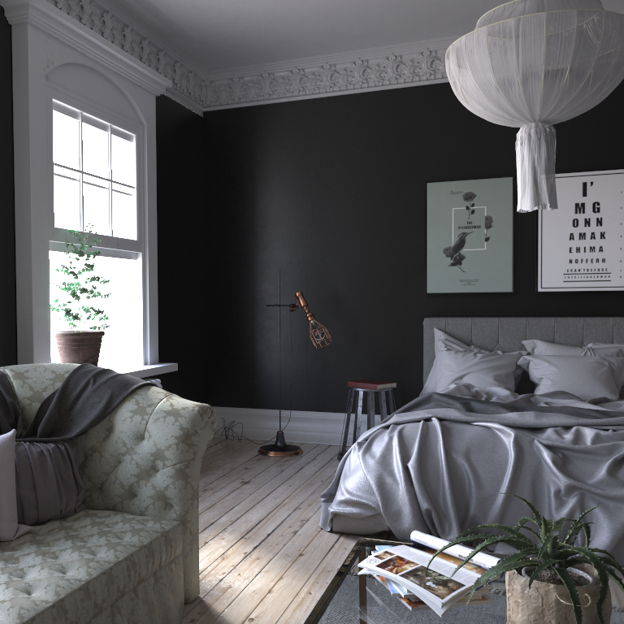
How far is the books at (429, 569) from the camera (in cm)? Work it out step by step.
Edge pixels: (362, 560), (479, 586)
Physical size ≈ 37.1 cm
Apparent size = √((479 - 362)² + (586 - 560)²) = 120 px
Focal length ≈ 720 px
Depth = focal length × physical size / apparent size = 720 × 37.1 / 120 = 222.6 cm
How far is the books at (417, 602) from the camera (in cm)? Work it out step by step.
Edge pixels: (371, 576), (491, 586)
Physical size ≈ 36.3 cm
Apparent size = √((491 - 371)² + (586 - 576)²) = 120 px
Depth = focal length × physical size / apparent size = 720 × 36.3 / 120 = 217.8 cm
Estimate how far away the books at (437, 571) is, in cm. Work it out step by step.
Edge pixels: (359, 566), (497, 559)
Physical size ≈ 41.2 cm
Apparent size = √((497 - 359)² + (566 - 559)²) = 138 px
Depth = focal length × physical size / apparent size = 720 × 41.2 / 138 = 215.0 cm
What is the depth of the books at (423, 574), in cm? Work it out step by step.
Edge pixels: (376, 553), (453, 591)
Physical size ≈ 26.6 cm
Apparent size = √((453 - 376)² + (591 - 553)²) = 86 px
Depth = focal length × physical size / apparent size = 720 × 26.6 / 86 = 222.7 cm
